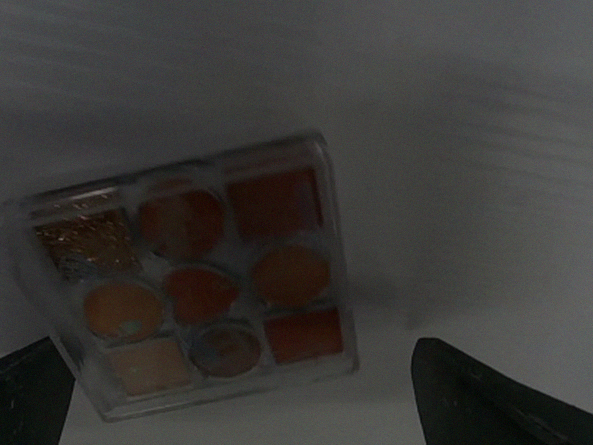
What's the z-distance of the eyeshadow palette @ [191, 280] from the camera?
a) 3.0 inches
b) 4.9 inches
b)
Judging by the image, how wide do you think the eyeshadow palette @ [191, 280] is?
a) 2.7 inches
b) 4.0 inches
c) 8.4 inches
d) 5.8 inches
a)
